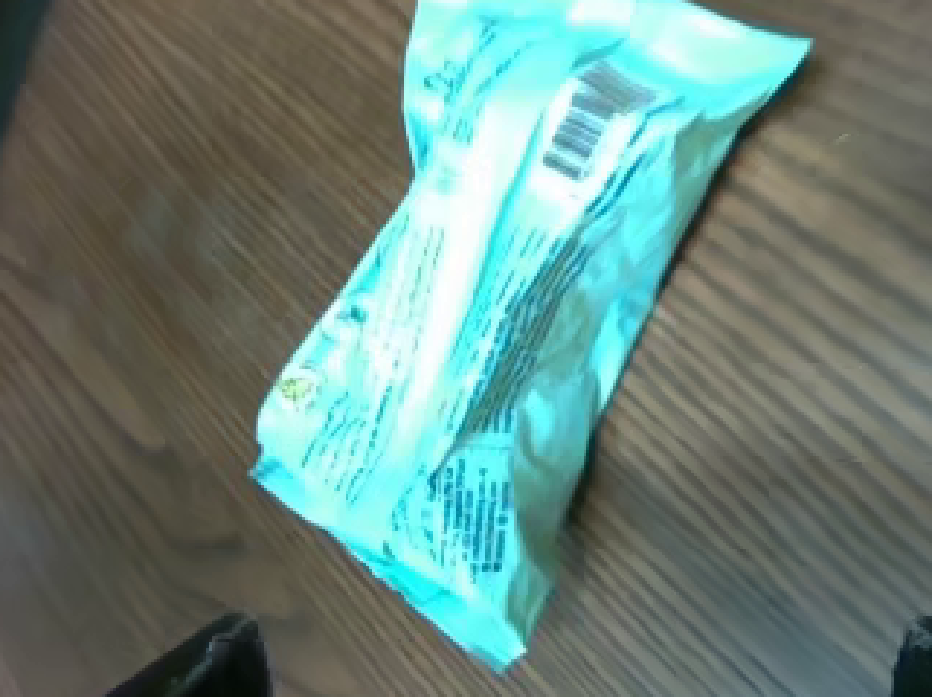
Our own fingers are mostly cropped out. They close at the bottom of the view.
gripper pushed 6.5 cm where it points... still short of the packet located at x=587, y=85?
yes
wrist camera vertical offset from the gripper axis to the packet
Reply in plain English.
You need 4.1 cm up.
